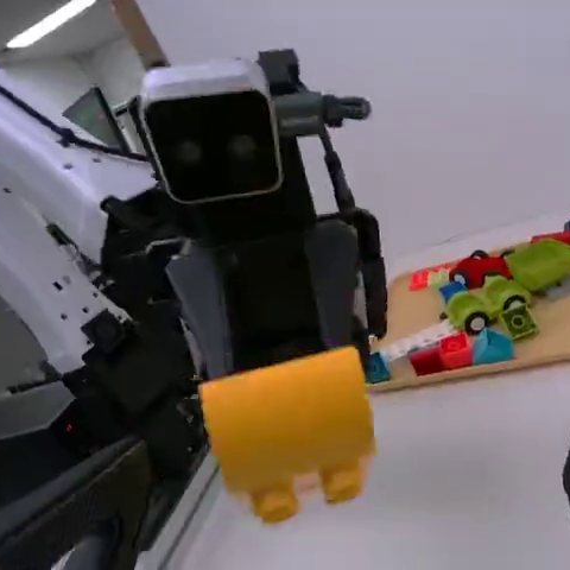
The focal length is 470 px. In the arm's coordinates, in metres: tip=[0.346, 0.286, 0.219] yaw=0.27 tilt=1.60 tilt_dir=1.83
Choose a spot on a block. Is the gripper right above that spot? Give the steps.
Block: at (290, 418)
Going straight down, the gripper lands at: (359, 461)
Gap right in the image ≈ -0.010 m
Gap up in the image ≈ 0.003 m
Image right, in the arm's axes = (cos(yaw), sin(yaw)) = (cos(0.27), sin(0.27)) = (0.964, 0.267)
Image up, in the arm's axes = (-sin(yaw), cos(yaw)) = (-0.267, 0.964)
Move = gap right · image right + gap up · image up = -0.010 · (0.964, 0.267) + 0.003 · (-0.267, 0.964) = (-0.010, 0.000) m
Target = tip + move = (0.346, 0.286) + (-0.010, 0.000) = (0.336, 0.286) m
Distance to move = √((-0.010)² + 0.000²) = 0.010 m
Lined up (within 0.02 m)? 0.010 < 0.02, so yes
